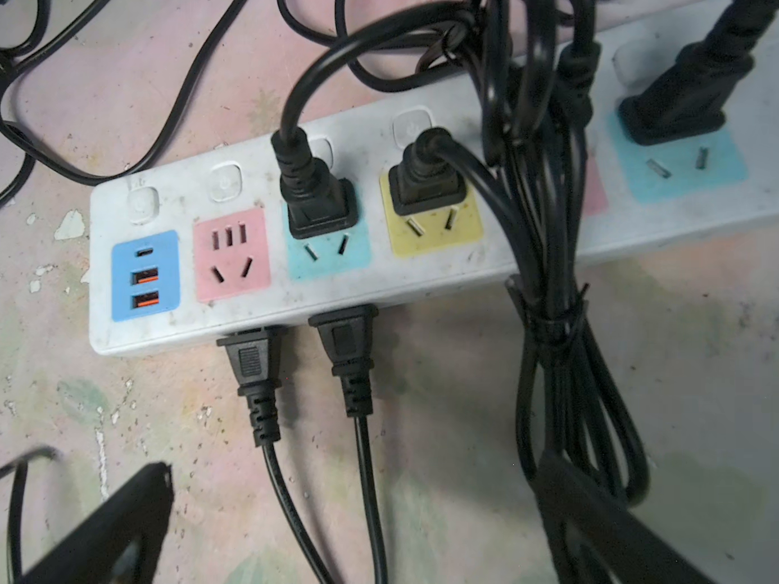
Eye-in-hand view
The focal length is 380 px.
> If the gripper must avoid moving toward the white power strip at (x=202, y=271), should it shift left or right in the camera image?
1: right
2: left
1: right
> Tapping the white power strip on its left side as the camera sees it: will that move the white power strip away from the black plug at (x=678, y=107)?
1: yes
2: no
2: no
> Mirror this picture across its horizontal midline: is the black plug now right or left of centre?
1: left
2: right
2: right
